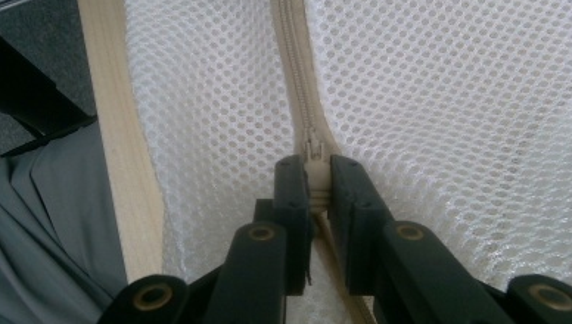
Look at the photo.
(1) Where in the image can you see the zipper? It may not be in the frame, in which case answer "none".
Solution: <294, 58>
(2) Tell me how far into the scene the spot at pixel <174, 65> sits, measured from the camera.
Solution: Depth: 0.112 metres.
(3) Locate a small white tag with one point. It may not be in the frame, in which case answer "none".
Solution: none
